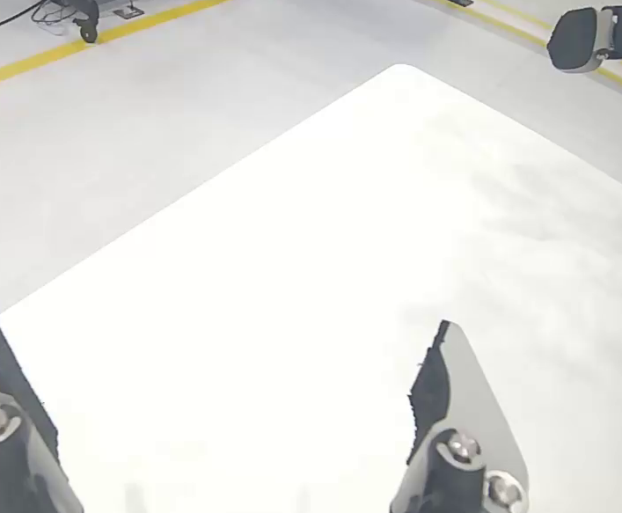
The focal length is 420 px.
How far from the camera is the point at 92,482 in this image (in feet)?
0.784

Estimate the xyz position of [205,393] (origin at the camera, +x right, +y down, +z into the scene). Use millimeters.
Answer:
(-80, 105, 309)

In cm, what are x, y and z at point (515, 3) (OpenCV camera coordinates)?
(120.6, -150.0, 285.6)

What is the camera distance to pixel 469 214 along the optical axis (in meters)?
0.549

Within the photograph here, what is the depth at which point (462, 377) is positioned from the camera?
109mm

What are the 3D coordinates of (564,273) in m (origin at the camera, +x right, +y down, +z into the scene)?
(0.283, 0.020, 0.524)

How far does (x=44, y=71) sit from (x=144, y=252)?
171.5 cm

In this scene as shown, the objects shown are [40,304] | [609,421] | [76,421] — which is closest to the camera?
[76,421]

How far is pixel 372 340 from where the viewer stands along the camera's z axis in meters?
0.391

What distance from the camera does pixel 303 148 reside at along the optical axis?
1.814 ft

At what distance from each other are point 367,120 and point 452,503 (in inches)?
23.66

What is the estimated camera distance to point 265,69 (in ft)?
6.387

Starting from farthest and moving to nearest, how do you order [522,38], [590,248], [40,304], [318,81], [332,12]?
[522,38] > [332,12] > [318,81] > [590,248] > [40,304]

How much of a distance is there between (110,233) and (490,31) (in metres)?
2.593

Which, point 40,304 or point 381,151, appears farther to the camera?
point 381,151

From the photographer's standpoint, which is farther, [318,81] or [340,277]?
[318,81]

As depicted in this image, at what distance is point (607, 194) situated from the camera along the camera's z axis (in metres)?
0.659

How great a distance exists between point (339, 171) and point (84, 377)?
37.6 cm

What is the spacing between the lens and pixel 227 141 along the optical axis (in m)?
1.559

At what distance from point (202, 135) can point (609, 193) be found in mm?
1250

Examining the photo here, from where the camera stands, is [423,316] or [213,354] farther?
[423,316]

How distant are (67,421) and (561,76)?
9.616 feet

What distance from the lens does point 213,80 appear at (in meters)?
1.808
